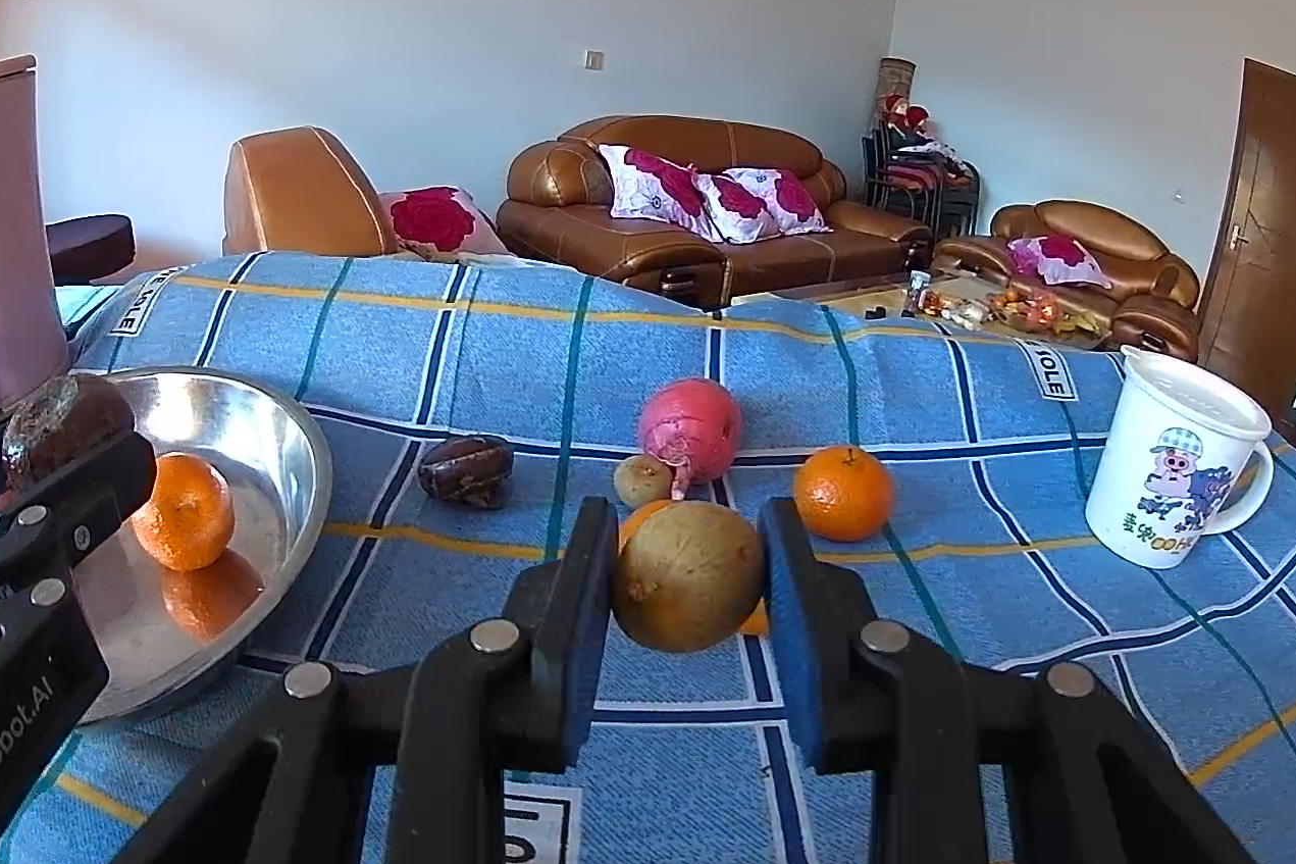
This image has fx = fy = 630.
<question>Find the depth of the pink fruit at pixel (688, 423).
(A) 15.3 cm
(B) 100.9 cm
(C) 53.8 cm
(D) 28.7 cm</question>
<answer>(D)</answer>
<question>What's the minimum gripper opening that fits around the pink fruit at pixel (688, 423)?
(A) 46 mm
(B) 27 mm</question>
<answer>(A)</answer>
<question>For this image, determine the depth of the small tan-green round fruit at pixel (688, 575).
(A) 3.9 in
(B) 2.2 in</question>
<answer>(A)</answer>
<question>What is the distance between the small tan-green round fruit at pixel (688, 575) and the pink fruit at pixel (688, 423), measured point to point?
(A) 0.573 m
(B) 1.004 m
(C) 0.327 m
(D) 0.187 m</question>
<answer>(D)</answer>
